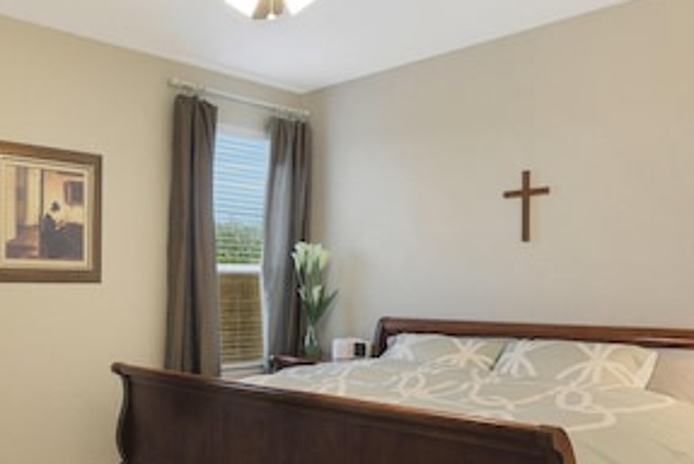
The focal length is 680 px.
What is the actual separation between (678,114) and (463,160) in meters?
1.12

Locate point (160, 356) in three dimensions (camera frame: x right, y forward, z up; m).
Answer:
(-1.18, 4.13, -0.79)

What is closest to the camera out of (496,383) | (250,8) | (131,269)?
(250,8)

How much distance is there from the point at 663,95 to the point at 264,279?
8.32 feet

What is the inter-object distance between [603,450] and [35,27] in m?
3.33

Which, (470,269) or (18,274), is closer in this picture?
(18,274)

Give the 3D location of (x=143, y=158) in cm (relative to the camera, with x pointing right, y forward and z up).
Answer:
(-126, 411, 46)

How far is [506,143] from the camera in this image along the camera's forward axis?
4423 millimetres

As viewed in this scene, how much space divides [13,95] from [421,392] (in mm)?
2584

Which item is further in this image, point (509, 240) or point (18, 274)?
point (509, 240)

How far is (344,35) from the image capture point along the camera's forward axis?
13.9ft

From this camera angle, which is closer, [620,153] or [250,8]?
[250,8]

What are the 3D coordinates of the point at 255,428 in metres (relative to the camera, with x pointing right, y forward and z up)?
(-0.36, 2.58, -0.77)

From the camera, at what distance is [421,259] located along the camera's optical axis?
4684mm

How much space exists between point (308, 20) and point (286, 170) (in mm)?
1283

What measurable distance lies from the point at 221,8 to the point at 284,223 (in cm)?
173

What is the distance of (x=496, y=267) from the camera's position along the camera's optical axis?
439 cm

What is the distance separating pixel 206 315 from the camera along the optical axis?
4225 mm

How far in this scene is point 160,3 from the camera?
353 cm

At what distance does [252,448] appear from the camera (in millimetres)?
2589

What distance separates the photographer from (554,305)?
417 cm

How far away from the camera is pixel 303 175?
5.10m

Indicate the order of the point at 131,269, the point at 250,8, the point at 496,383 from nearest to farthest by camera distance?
the point at 250,8
the point at 496,383
the point at 131,269
